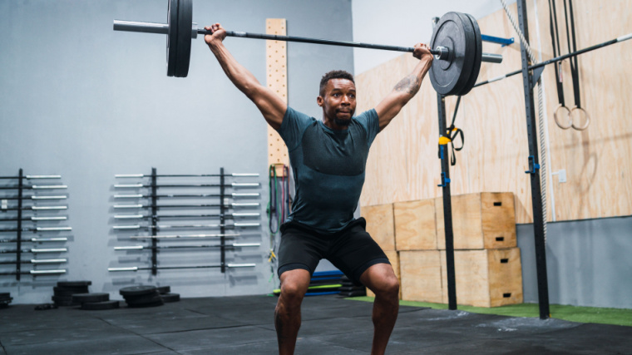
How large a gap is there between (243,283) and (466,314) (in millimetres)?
2808

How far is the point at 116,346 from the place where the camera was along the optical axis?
2.97m

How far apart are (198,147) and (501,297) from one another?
352cm

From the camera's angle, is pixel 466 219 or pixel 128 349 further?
pixel 466 219

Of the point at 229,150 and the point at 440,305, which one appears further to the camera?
the point at 229,150

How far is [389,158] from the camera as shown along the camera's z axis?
587 cm

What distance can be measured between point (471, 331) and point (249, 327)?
143 centimetres

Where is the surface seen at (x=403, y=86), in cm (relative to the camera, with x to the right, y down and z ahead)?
(39, -40, 237)

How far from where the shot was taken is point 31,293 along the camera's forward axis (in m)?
5.36

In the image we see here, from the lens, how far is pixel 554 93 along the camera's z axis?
13.6 feet

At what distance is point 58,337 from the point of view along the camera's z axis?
329cm

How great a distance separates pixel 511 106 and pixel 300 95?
8.73 ft

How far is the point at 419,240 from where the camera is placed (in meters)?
4.73

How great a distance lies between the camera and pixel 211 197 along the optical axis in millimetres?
5875

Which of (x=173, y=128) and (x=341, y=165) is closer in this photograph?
(x=341, y=165)

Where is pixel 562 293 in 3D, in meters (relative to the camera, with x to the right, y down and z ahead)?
(1.86, 0.87, 4.05)

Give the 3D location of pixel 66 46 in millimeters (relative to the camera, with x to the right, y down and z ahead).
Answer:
(-2674, -1411, 5750)

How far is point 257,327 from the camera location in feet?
11.7

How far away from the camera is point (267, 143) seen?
20.3ft

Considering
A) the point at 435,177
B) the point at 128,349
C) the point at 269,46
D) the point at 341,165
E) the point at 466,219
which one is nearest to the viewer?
the point at 341,165

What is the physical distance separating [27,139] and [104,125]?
0.76 m

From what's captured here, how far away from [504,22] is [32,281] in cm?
508

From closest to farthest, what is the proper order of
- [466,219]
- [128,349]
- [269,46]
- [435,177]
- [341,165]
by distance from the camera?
[341,165] → [128,349] → [466,219] → [435,177] → [269,46]
